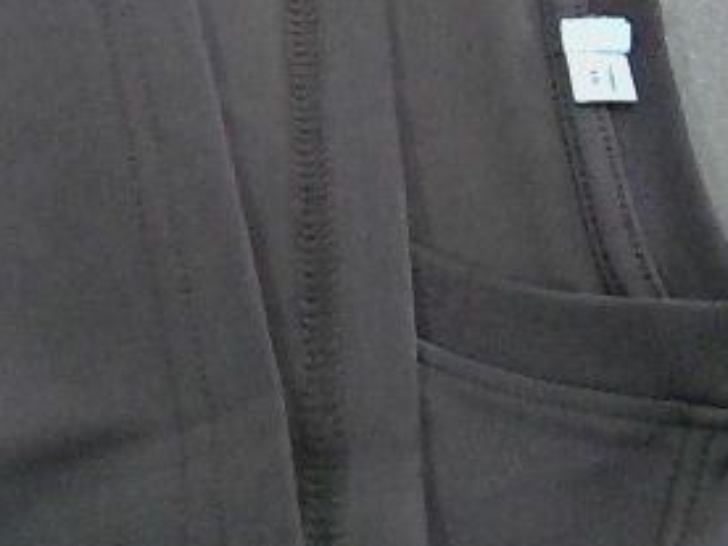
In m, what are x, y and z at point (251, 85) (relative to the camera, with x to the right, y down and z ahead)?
(-0.022, -0.038, 0.242)

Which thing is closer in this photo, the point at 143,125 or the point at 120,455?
the point at 120,455

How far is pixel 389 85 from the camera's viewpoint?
0.24 metres

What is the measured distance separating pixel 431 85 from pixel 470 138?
0.01m

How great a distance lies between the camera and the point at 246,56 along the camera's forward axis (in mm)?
244

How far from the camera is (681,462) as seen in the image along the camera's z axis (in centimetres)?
21.1

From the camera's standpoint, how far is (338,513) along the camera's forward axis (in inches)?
8.39

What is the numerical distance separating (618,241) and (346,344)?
0.05m

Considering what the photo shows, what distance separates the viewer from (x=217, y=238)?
0.23 metres

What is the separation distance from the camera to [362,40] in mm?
244

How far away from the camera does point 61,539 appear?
215 millimetres

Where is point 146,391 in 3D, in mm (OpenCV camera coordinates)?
(-40, 22, 223)

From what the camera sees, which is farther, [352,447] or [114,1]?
[114,1]

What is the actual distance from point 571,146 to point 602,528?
0.07 metres

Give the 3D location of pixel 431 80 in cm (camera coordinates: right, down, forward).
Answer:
(1.3, -3.8, 23.9)

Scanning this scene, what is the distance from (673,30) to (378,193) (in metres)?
0.07

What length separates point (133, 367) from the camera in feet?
0.74

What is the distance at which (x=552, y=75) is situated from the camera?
0.24 metres

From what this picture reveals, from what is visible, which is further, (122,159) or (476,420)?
(122,159)

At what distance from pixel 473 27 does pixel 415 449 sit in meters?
0.09

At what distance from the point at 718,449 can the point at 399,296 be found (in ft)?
0.20
